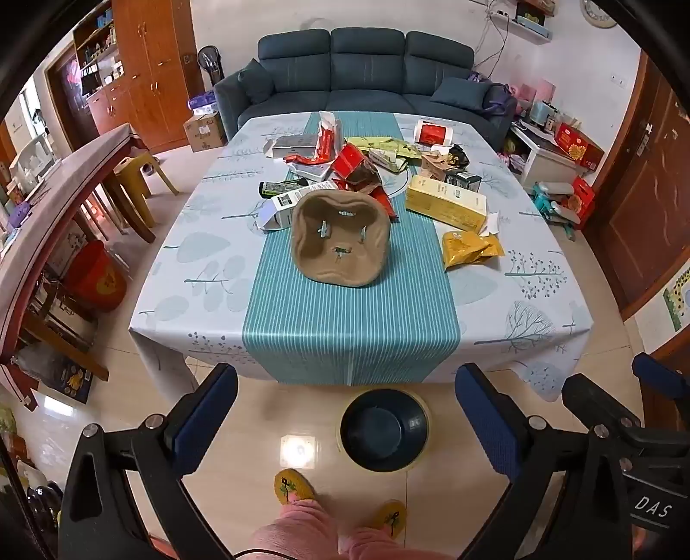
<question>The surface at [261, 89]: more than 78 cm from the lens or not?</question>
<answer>yes</answer>
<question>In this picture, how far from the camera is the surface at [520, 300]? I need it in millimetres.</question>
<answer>Somewhere near 283 mm.</answer>
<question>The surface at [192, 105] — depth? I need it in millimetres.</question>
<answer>Approximately 1606 mm.</answer>
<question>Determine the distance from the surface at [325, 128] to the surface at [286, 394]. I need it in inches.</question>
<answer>Best guess: 31.1 in.</answer>
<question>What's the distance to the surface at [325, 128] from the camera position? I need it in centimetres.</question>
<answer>The surface at [325, 128] sits about 38.0 cm away.</answer>
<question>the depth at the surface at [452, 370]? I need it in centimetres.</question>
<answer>I'd say 34.1 cm.</answer>
